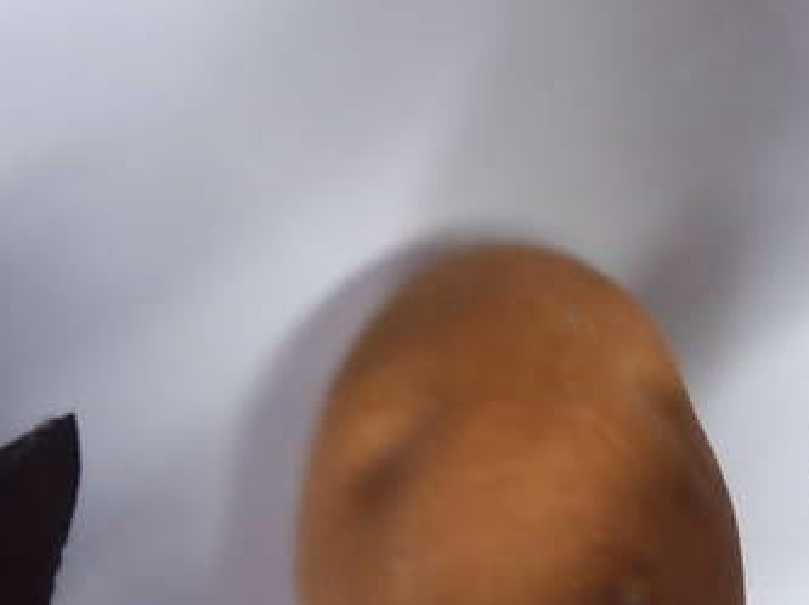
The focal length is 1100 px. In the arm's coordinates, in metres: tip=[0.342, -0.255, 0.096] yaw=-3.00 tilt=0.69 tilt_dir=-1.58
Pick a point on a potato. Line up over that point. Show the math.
Potato: pixel (516, 530)
Where the gripper would land: (433, 472)
Error right in the image ≈ 0.011 m
Error up in the image ≈ -0.009 m
Image right, in the arm's axes = (cos(yaw), sin(yaw)) = (cos(-3.00), sin(-3.00)) = (-0.990, -0.141)
Image up, in the arm's axes = (-sin(yaw), cos(yaw)) = (0.141, -0.990)
Move = error right · image right + error up · image up = 0.011 · (-0.990, -0.141) + (-0.009) · (0.141, -0.990) = (-0.012, 0.007) m
New position = tip + move = (0.342, -0.255) + (-0.012, 0.007) = (0.330, -0.248) m
Length of the move = √((-0.012)² + 0.007²) = 0.014 m
Lined up to begin with (within 0.02 m)? 0.014 < 0.02, so yes
